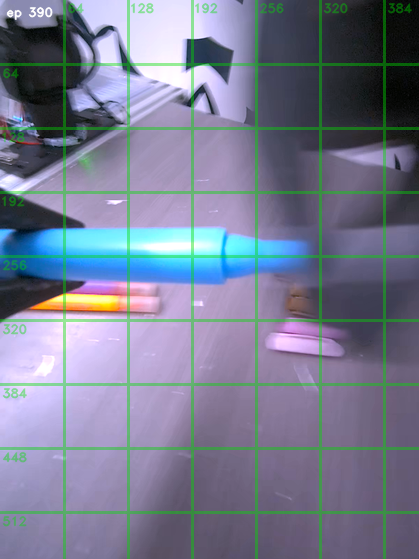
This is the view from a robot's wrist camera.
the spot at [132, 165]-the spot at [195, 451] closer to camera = the spot at [195, 451]
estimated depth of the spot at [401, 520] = 8 inches
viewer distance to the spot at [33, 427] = 7 inches
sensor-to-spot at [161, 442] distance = 8 inches
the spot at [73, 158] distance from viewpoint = 13 inches
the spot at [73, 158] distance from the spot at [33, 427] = 13 inches
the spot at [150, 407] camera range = 8 inches
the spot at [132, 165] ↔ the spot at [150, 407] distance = 13 inches
